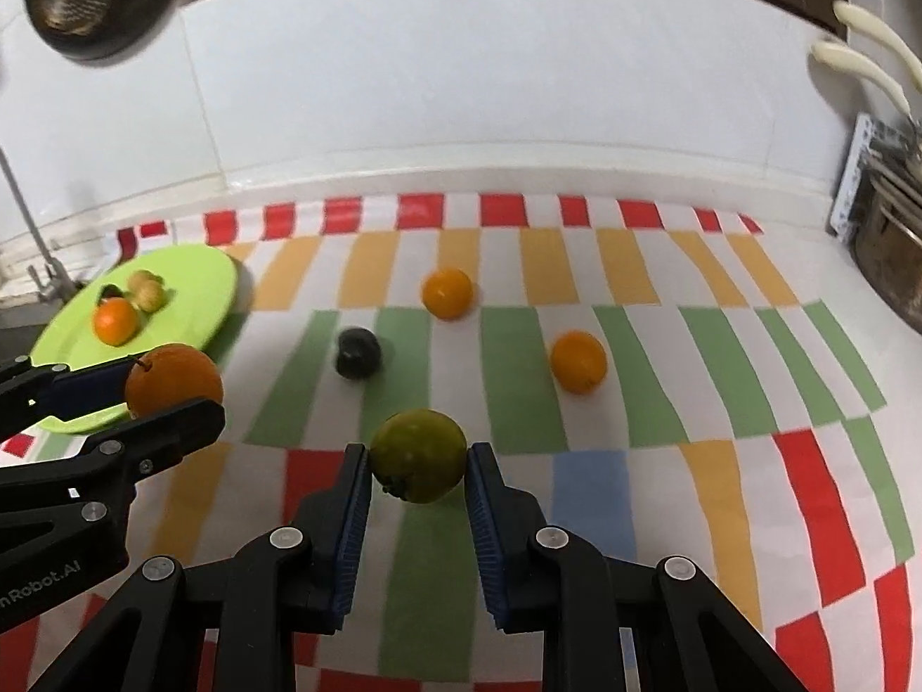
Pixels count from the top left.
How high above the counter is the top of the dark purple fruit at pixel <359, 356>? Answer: 0.023 metres
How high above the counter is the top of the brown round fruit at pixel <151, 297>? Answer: 0.024 metres
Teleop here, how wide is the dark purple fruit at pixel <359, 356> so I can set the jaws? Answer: 0.024 metres
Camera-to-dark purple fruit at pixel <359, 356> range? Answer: 0.238 metres
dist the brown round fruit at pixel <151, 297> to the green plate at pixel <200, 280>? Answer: 0.045 metres
